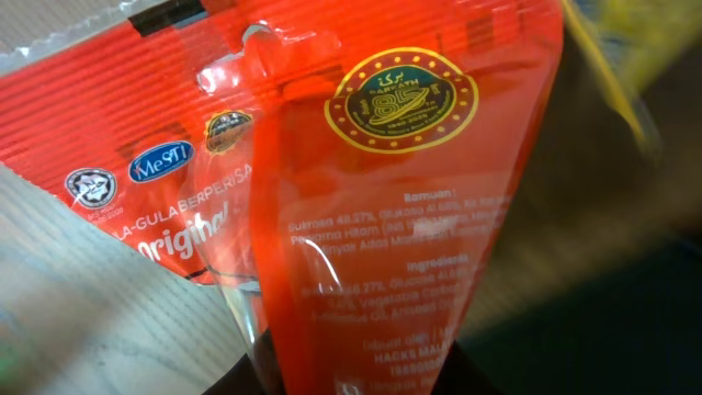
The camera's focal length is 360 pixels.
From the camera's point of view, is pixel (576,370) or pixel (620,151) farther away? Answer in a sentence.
Pixel (576,370) is deeper.
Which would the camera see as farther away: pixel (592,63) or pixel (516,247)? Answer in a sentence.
That's pixel (516,247).
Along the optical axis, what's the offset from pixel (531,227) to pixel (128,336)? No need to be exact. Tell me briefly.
About 4 cm further away.
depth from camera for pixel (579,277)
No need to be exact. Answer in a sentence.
Its depth is about 18 cm.
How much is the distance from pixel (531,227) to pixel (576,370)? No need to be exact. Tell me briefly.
About 9 cm.
